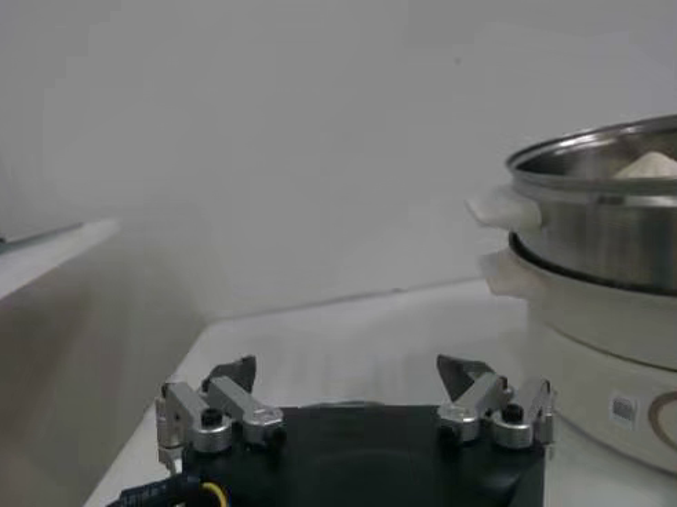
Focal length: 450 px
In camera coordinates, pixel (539, 284) has a depth of 14.1 in.
The scene depth at pixel (528, 197) is 13.8 in.
Pixel (61, 283) lies at roughly 28.7 in from the camera.
The camera is separated from pixel (357, 36) by 24.3 in.
